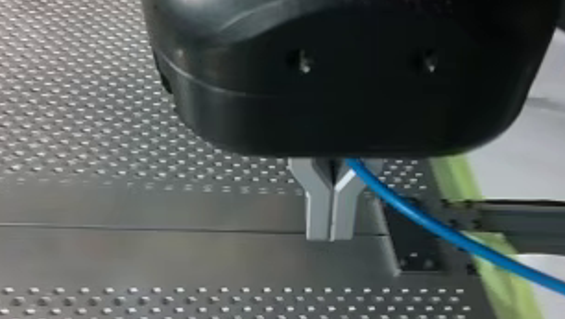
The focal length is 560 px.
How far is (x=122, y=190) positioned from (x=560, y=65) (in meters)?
0.73

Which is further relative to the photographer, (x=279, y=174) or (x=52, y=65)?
(x=52, y=65)

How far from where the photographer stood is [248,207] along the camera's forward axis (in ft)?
1.91

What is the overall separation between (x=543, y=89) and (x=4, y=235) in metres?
0.76

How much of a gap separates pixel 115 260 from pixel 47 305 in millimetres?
68

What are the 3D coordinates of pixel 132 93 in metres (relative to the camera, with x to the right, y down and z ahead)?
(-0.177, -0.078, 0.671)

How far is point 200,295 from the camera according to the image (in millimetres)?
497

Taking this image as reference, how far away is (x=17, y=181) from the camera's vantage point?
0.55 m

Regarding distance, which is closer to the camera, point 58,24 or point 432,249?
point 432,249

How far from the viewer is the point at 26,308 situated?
1.506 feet

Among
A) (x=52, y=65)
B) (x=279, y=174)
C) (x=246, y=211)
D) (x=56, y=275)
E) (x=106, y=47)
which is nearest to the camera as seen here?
(x=56, y=275)

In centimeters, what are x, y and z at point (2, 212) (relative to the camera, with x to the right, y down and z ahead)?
(-25.7, 5.0, 52.0)

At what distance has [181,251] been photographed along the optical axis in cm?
52.8

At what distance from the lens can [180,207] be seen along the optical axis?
56.4 cm

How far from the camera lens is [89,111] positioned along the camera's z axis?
635 millimetres

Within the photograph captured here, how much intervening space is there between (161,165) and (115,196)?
2.50 inches

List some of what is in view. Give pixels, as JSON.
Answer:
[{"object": "blue cable", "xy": [492, 255]}]

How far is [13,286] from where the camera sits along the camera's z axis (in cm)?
47.0
